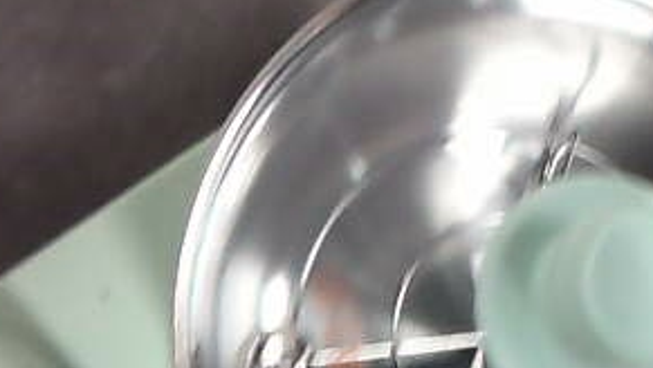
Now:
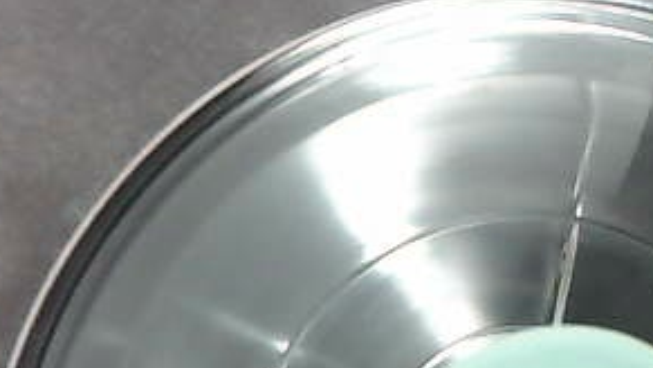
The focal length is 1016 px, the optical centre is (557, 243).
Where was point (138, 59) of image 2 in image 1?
out of view
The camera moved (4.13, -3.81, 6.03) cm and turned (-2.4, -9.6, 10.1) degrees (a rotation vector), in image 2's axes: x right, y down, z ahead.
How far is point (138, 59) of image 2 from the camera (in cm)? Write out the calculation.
In image 1: out of view, so can't triangulate
Depth by eye: about 29.8 cm
